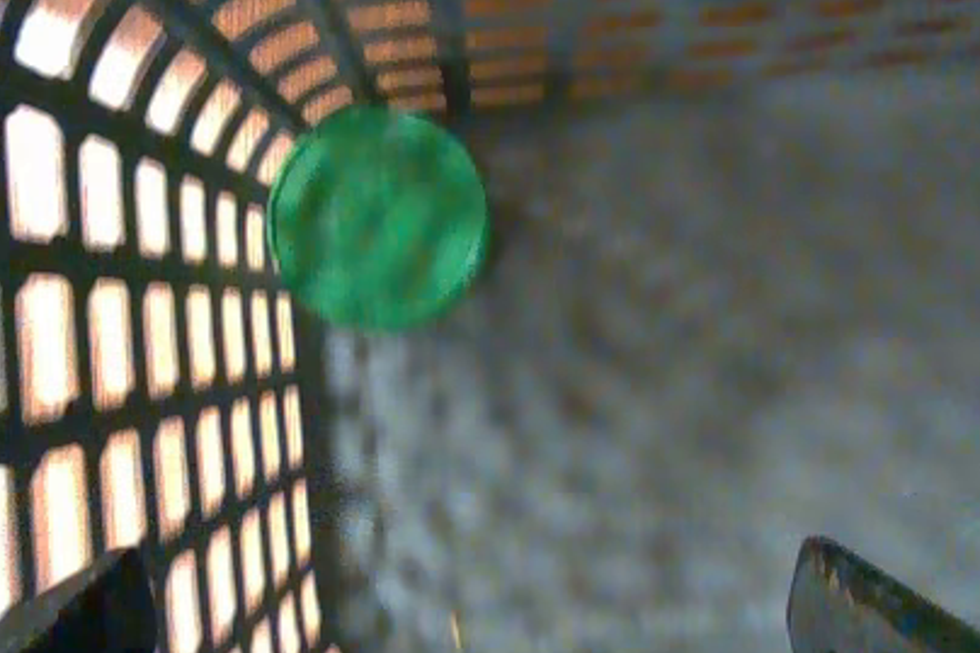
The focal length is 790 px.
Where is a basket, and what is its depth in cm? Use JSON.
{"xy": [35, 389], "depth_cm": 15.5}
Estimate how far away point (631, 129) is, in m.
0.314
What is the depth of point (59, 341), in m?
0.164
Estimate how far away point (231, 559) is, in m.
0.231
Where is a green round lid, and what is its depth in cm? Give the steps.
Position in the image: (374, 222)
Endpoints: (268, 217), (486, 217)
Size in the image = 486 − 268 = 218 px
True size ≈ 6.5 cm
Distance from the camera = focal length × true size / size in the image = 790 × 6.5 / 218 = 23.6 cm
